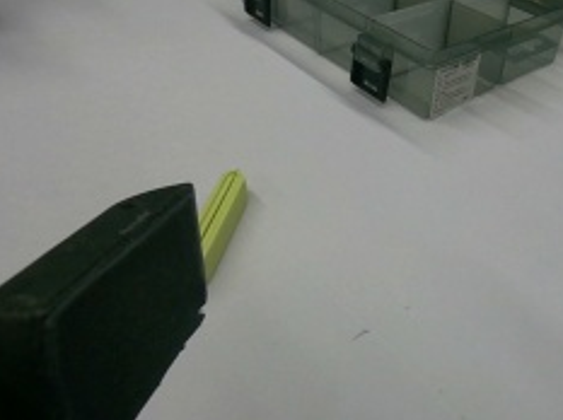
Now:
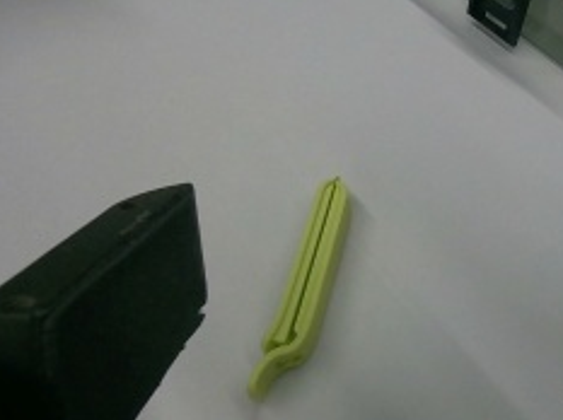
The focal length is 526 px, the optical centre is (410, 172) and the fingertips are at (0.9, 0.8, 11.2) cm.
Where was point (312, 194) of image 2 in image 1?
[215, 183]
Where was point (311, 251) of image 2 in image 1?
[210, 216]
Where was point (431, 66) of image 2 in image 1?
[319, 114]
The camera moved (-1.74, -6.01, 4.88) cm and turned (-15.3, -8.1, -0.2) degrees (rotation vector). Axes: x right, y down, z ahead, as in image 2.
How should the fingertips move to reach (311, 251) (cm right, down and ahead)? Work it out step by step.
Match in image 1: (210, 216)
Lens distortion: small
Without the rotation = (210, 216) rotated by (15.3, 8.1, 0.2) degrees = (290, 75)
Disparity in y = 75 - 251 = -176 px
Pixels from centre = 75 - 172 = -97 px
Depth = (focal length × move down - pixels from centre × move ahead) / disparity = (526 × (-6.01) - (-97) × 4.88) / (-176) = (-3161.26 - (-473.36)) / (-176) = -2687.9 / (-176) = 15.3 cm
Right of the camera = (x - centre x) × depth / focal length = (311 - 410) × 15.3 / 526 = -2.9 cm
Down from the camera = (y - centre y) × depth / focal length = (251 - 172) × 15.3 / 526 = 2.3 cm
From the fingertips = (right, down, depth) - fingertips = (-2.9, 2.3, 15.3) - (0.9, 0.8, 11.2) = (-3.8, 1.5, 4.1) cm
If I closed now, would that point be between the fingertips? no
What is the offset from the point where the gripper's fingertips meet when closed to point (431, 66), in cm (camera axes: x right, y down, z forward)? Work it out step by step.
Match in image 1: (319, 114)
Lens distortion: small
Without the rotation = (319, 114) rotated by (15.3, 8.1, 0.2) degrees = (392, -35)
Disparity in y = -35 - 66 = -101 px
Pixels from centre = -35 - 172 = -207 px
Depth = (focal length × move down - pixels from centre × move ahead) / disparity = (526 × (-6.01) - (-207) × 4.88) / (-101) = (-3161.26 - (-1010.16)) / (-101) = -2151.1 / (-101) = 21.3 cm
Right of the camera = (x - centre x) × depth / focal length = (431 - 410) × 21.3 / 526 = 0.9 cm
Down from the camera = (y - centre y) × depth / focal length = (66 - 172) × 21.3 / 526 = -4.3 cm
From the fingertips = (right, down, depth) - fingertips = (0.9, -4.3, 21.3) - (0.9, 0.8, 11.2) = (0.0, -5.1, 10.1) cm
If I closed now, would that point be between the fingertips? no
